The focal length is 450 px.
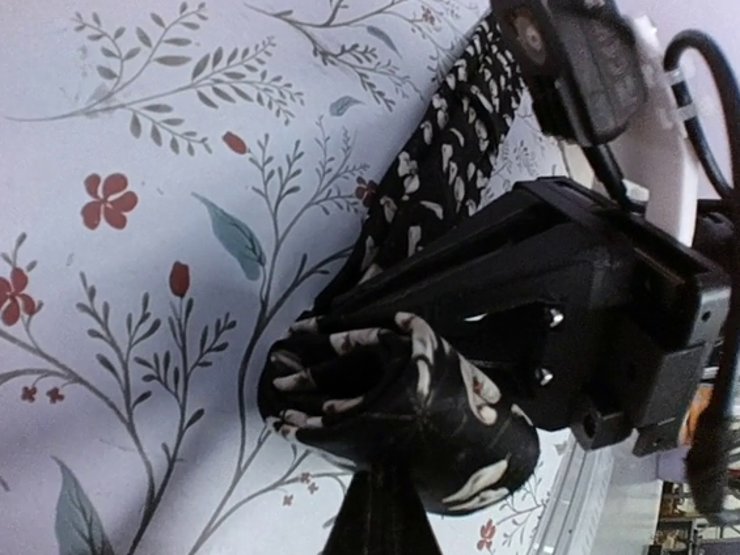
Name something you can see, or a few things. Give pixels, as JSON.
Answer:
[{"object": "black leaf-print tie", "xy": [398, 406]}]

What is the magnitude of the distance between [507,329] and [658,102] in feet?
0.277

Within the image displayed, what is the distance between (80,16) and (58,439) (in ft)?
0.384

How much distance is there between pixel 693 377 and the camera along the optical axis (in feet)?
0.330

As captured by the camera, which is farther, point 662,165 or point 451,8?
point 451,8

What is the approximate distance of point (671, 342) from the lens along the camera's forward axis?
9.9 cm

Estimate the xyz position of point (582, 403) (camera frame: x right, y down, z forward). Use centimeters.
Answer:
(6.7, 4.1, 12.8)

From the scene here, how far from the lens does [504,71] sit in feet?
1.066

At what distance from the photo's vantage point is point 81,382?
0.091 metres

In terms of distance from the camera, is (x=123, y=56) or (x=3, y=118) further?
(x=123, y=56)

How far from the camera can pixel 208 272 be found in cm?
12.3

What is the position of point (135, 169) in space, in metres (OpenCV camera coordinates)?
(-0.065, -0.029, 0.110)

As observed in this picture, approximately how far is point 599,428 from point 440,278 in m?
0.067

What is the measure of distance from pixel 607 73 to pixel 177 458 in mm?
150

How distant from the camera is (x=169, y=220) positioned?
11.6 centimetres

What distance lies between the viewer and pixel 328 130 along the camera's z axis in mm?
170

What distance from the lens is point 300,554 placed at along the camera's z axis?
12.5 cm

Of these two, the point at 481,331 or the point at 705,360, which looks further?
the point at 481,331
